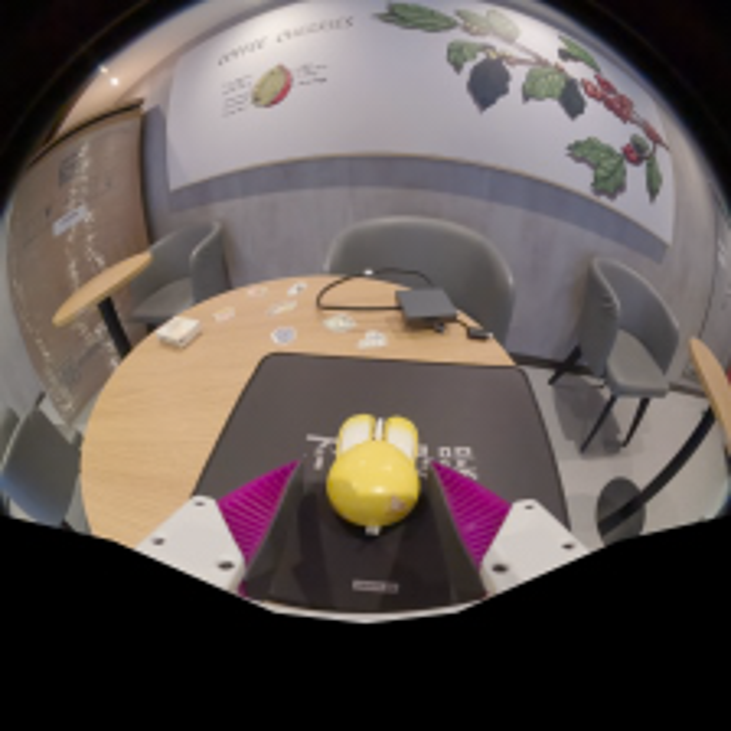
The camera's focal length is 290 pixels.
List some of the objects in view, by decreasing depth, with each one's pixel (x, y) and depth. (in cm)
- gray chair: [187, 269], 152.6 cm
- gray chair: [468, 265], 96.1 cm
- white sticker: [341, 321], 37.9 cm
- white sticker: [285, 334], 35.8 cm
- white sticker: [373, 337], 35.1 cm
- white small box: [181, 331], 34.3 cm
- black desk mat: [484, 422], 24.1 cm
- round wooden table: [155, 425], 23.7 cm
- yellow computer mouse: [373, 481], 16.5 cm

